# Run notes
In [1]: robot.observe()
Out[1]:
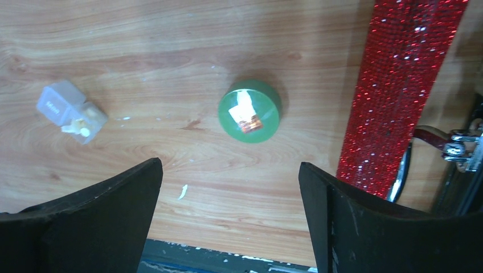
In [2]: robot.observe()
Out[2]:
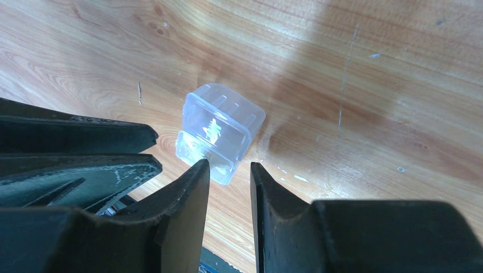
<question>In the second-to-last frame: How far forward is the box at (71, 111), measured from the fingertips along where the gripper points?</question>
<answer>0.085 meters more.</answer>
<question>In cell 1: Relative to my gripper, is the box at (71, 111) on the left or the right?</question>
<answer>Confirmed: left.</answer>
